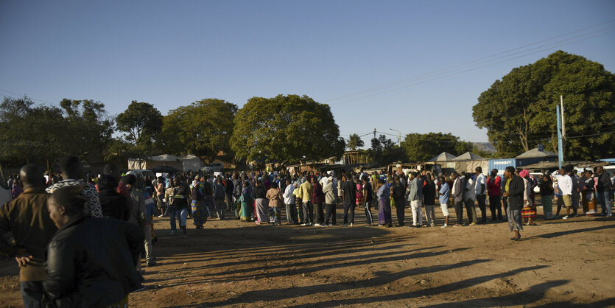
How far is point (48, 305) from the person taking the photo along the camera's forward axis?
2.51 metres

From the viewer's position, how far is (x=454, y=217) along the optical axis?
14.8 metres

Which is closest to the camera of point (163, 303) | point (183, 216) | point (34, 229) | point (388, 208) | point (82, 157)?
point (34, 229)

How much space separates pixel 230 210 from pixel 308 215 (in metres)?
6.67

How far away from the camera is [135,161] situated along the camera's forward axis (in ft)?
161

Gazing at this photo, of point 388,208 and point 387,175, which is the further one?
point 387,175

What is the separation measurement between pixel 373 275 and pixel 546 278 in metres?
2.76

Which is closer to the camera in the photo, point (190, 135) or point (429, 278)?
point (429, 278)

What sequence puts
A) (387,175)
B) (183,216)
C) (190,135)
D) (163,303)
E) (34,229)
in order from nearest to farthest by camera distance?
(34,229) → (163,303) → (183,216) → (387,175) → (190,135)

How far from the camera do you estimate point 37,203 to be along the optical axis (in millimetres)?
3572

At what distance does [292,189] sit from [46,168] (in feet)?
108

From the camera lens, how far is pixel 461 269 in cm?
696

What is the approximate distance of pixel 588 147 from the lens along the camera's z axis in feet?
121

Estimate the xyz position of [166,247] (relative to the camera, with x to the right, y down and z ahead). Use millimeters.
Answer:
(-3555, 2373, 9648)

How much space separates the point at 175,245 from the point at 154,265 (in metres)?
2.17

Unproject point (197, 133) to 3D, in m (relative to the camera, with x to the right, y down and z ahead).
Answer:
(-16.43, -3.03, 57.16)

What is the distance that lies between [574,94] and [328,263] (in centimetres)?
3858

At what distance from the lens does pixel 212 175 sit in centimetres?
2655

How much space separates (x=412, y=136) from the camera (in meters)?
66.4

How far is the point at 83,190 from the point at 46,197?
73 cm

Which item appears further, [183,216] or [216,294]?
[183,216]

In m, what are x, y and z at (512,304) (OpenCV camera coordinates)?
(2.78, 2.04, 5.16)

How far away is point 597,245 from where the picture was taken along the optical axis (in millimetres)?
8562
